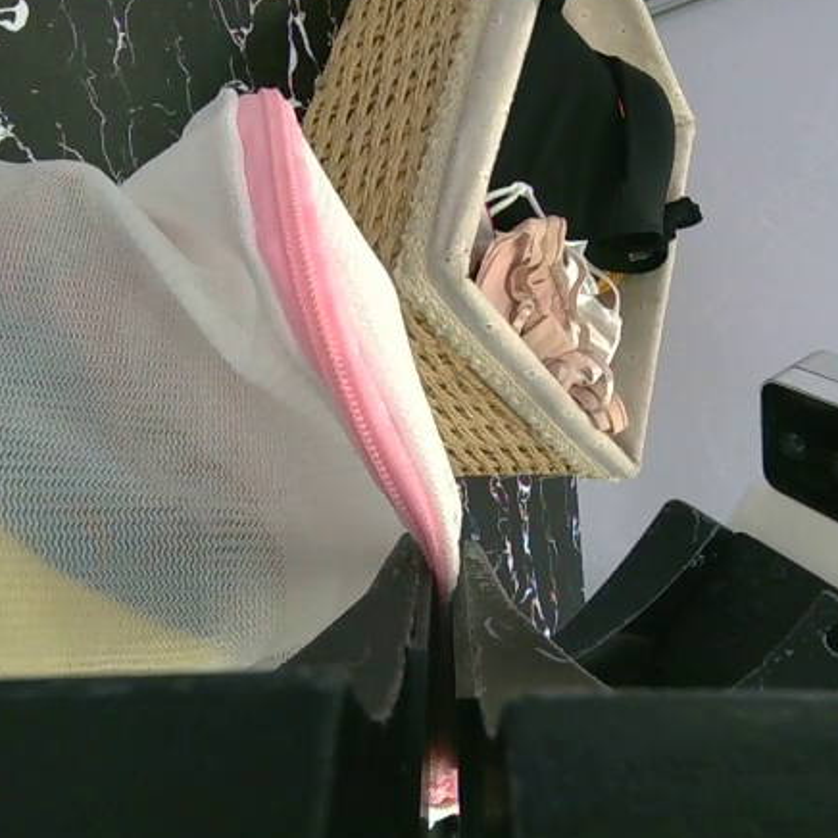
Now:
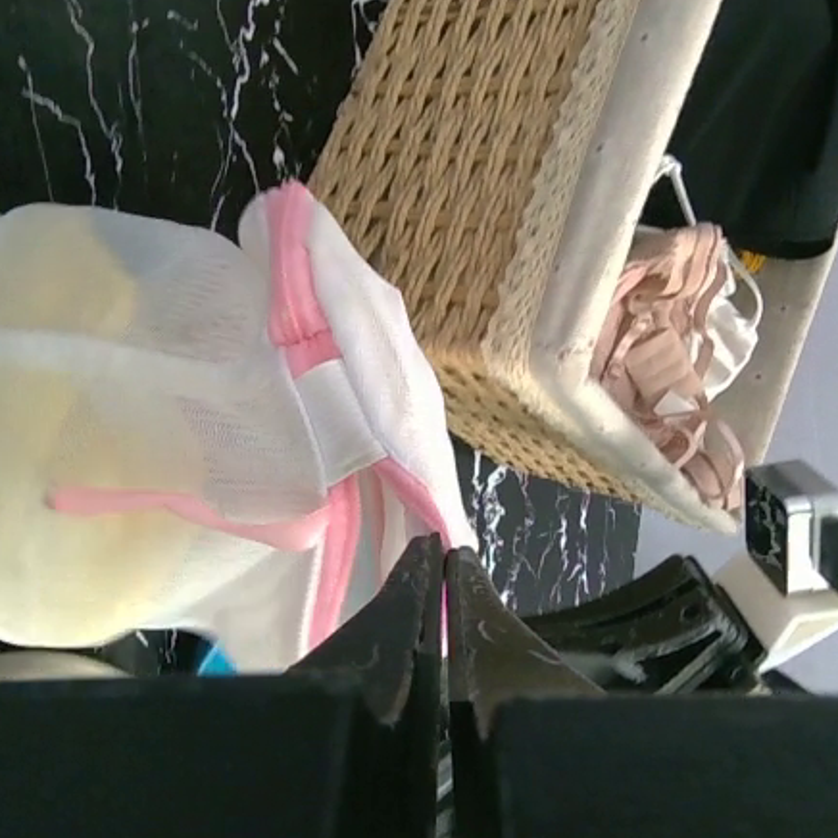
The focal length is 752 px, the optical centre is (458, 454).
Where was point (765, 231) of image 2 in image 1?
[604, 229]
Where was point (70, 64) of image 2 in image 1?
[91, 128]
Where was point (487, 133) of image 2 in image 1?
[385, 161]
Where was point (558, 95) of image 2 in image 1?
[429, 127]
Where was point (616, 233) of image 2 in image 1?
[474, 182]
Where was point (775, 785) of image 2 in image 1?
on the gripper
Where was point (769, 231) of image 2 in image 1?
[607, 228]
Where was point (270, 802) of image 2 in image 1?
on the gripper
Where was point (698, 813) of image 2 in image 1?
on the gripper
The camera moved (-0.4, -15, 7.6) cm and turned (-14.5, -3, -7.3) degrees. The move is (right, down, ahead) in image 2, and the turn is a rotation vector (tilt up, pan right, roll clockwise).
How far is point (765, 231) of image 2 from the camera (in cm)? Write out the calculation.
Match in image 1: (604, 229)
Lens distortion: small
Corrected for the turn = (604, 229) rotated by (14.5, 3, 7.3) degrees = (709, 22)
Parallax in y = 22 - 231 = -209 px
Pixels from centre = 22 - 454 = -432 px
Depth = (focal length * move down - pixels from centre * move ahead) / parallax = (752 * (-15) - (-432) * 7.6) / (-209) = (-11280 - (-3283.2)) / (-209) = -7996.8 / (-209) = 38.3 cm
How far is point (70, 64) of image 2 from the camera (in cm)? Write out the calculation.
Match in image 1: (91, 128)
Lens distortion: small
Corrected for the turn = (91, 128) rotated by (14.5, 3, 7.3) degrees = (145, -171)
Parallax in y = -171 - 64 = -235 px
Pixels from centre = -171 - 454 = -625 px
Depth = (focal length * move down - pixels from centre * move ahead) / parallax = (752 * (-15) - (-625) * 7.6) / (-235) = (-11280 - (-4750)) / (-235) = -6530 / (-235) = 27.8 cm
